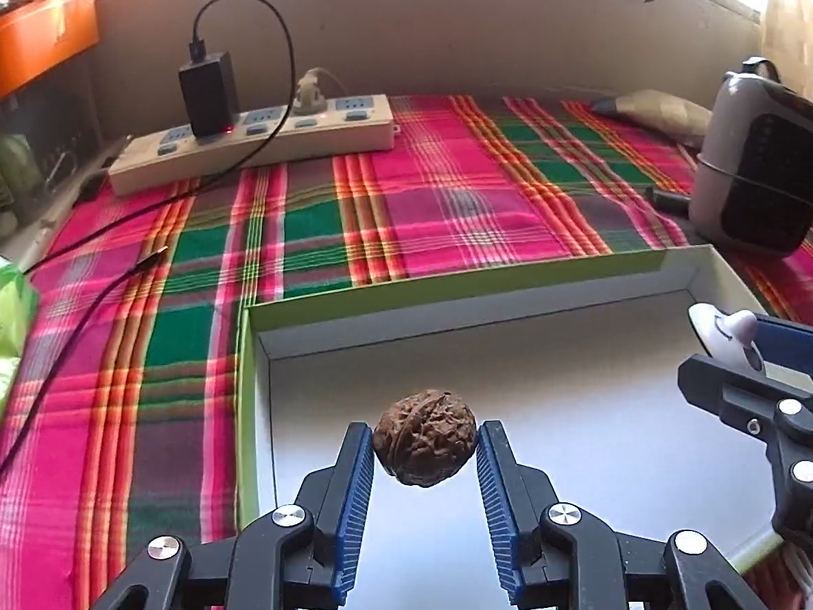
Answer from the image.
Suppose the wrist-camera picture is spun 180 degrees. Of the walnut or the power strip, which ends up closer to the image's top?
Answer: the walnut
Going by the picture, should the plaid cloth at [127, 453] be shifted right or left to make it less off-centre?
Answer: right
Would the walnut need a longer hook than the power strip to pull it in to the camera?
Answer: no
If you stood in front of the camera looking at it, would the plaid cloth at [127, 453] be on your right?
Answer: yes
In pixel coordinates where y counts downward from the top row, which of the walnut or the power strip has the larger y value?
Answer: the walnut
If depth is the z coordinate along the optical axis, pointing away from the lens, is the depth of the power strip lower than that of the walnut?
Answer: no
